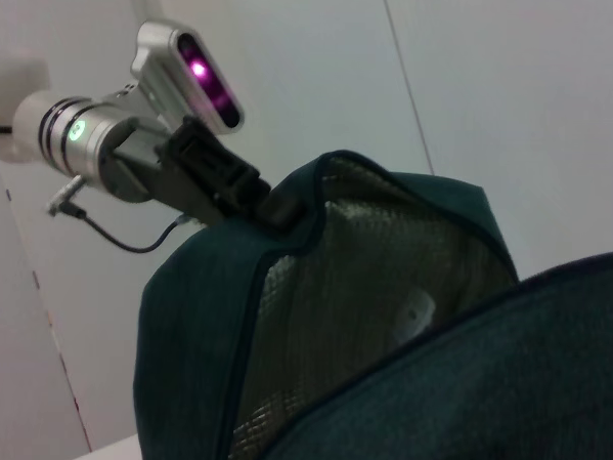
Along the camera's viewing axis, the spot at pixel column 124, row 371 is 1.366 m out.
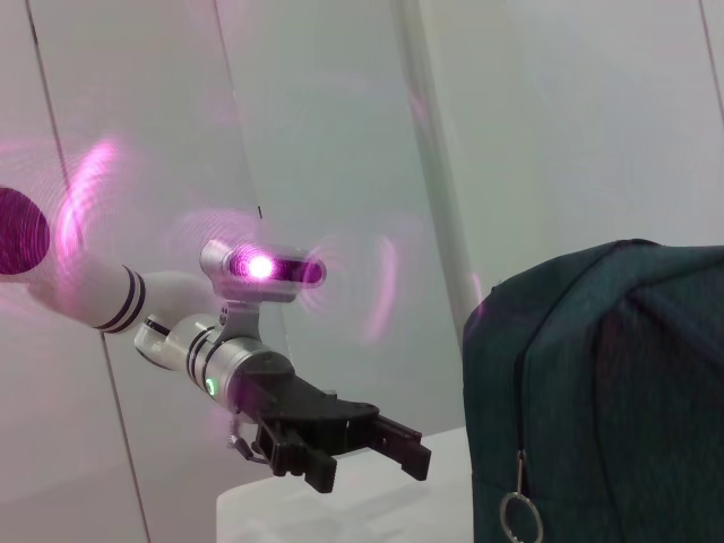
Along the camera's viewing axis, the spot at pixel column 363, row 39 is 1.369 m out.
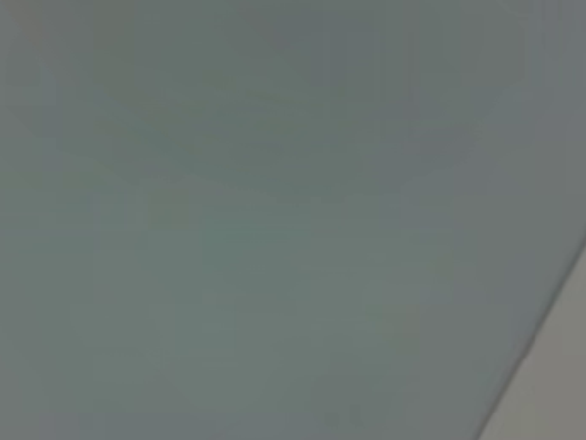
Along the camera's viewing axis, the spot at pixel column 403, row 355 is 0.424 m out.
